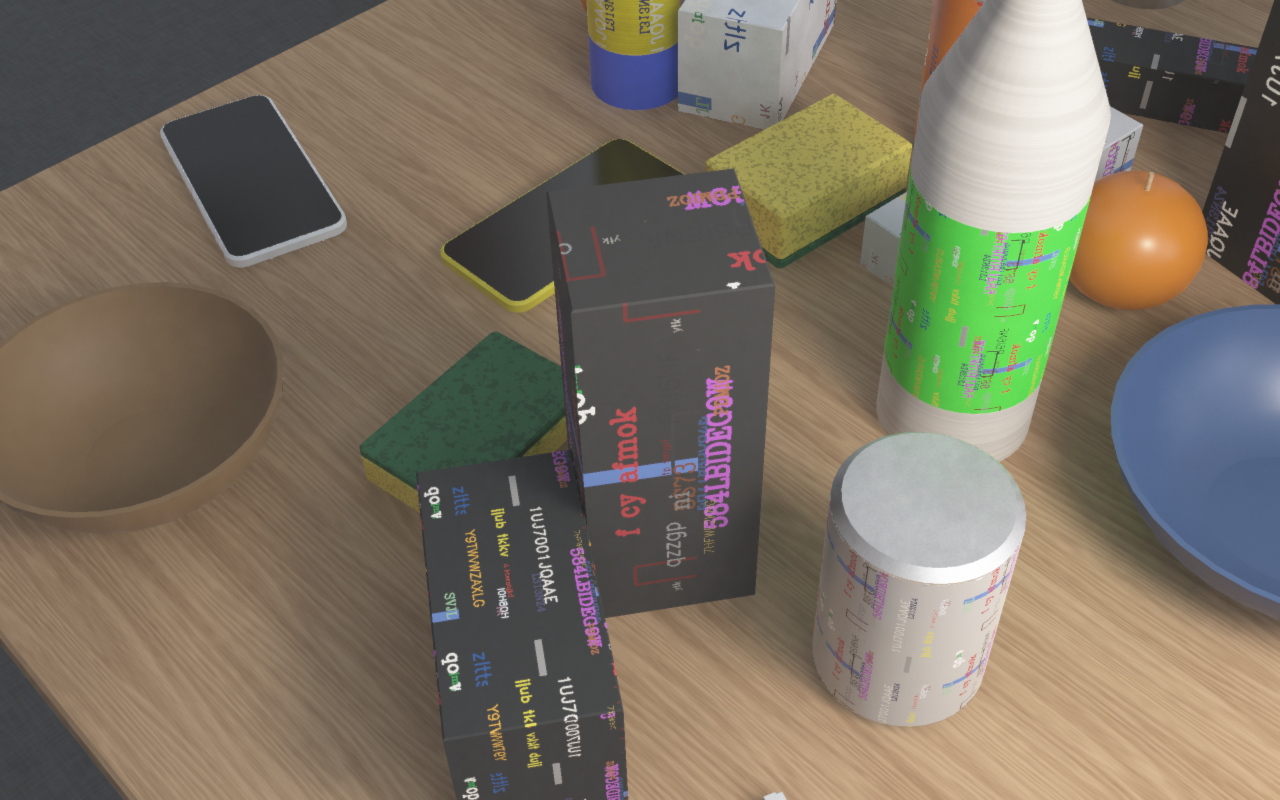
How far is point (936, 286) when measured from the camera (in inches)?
24.77

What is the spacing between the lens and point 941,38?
2.634 feet

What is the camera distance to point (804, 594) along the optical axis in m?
0.655

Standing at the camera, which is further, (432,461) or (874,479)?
(432,461)

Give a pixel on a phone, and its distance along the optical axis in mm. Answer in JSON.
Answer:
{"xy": [252, 181], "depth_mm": 853}

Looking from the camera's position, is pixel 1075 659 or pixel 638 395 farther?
pixel 1075 659

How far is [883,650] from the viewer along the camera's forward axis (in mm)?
568

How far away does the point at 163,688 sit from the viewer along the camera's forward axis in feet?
2.062

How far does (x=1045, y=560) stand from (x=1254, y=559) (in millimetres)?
93

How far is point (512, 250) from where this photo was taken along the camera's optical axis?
80.6 centimetres

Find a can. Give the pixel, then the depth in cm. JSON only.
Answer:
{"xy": [914, 576], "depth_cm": 53.0}

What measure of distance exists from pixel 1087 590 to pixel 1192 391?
12.2 centimetres

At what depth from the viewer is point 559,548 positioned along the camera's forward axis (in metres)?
0.582

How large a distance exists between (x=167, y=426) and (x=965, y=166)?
41.0 centimetres

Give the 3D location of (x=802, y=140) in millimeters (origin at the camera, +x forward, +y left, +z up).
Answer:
(818, -92, 146)

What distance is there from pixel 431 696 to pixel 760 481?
170 mm

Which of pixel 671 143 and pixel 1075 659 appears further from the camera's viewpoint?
pixel 671 143

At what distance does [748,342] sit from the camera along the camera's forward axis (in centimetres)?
53.5

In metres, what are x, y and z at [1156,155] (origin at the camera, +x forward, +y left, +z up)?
(0.865, -0.308, 0.146)
